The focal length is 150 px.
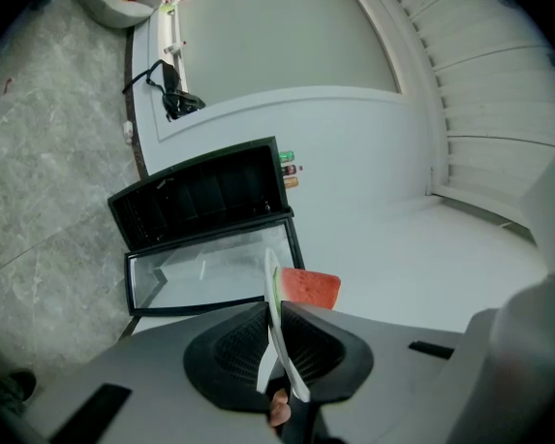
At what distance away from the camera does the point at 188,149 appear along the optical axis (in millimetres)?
896

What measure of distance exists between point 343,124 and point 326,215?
0.686 metres

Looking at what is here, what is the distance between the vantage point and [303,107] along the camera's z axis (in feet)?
2.804

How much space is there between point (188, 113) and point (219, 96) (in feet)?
0.902

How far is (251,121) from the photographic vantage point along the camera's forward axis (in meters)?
0.874

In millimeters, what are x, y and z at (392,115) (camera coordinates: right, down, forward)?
(943, -883, 869)

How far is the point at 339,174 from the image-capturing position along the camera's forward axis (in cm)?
99.7

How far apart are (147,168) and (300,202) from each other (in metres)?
1.222

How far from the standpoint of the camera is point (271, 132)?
2.952 feet

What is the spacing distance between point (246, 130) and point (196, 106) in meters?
0.475

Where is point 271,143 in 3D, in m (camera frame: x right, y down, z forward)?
(-0.025, -0.337, 0.592)

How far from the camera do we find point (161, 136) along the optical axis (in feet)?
2.760

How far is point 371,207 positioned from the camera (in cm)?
108.2

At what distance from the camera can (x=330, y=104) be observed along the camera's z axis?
0.851 metres

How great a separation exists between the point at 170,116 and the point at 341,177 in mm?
1353

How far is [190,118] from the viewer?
32.79 inches

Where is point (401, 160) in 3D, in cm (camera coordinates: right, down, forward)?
(105.4, -53.5, 98.1)

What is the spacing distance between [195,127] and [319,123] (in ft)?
2.836
